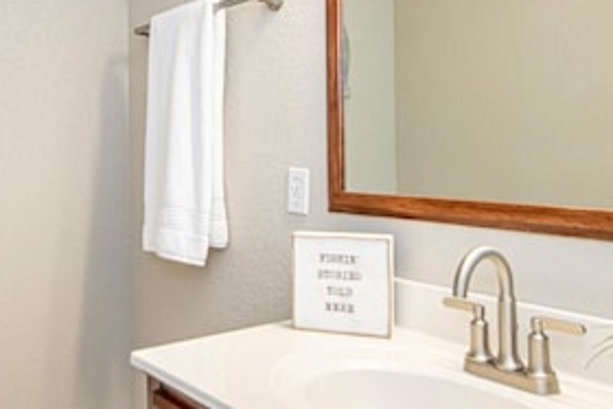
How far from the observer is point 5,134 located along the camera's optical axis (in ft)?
6.11

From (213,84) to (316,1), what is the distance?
364 millimetres

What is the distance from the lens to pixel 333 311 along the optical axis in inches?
53.2

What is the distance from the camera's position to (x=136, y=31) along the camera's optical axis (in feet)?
6.37

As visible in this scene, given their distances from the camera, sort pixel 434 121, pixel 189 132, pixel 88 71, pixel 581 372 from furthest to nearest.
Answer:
pixel 88 71 > pixel 189 132 > pixel 434 121 > pixel 581 372

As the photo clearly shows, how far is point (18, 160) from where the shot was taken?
6.24 ft

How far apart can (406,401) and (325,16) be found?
2.74 ft

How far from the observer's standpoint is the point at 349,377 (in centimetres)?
116

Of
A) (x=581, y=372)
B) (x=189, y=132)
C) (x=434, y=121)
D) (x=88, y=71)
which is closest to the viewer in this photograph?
(x=581, y=372)

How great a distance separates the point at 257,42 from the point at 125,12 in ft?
2.47

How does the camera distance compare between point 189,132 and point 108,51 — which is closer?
point 189,132

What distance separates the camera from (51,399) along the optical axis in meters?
2.06

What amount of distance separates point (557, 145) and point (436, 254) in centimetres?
31

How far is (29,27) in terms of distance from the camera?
1.89 m

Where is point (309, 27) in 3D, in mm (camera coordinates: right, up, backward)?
(2, 429, -1500)

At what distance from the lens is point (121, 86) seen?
7.02ft

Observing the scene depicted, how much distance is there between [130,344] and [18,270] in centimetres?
50

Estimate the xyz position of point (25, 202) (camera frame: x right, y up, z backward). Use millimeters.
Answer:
(-922, 4, -1931)

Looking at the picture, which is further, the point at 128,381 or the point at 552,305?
the point at 128,381

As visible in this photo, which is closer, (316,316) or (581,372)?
(581,372)

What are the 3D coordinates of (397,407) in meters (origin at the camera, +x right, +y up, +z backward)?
(0.14, -0.34, -1.16)

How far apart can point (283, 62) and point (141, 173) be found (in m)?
0.81

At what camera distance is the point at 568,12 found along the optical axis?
1.14 metres
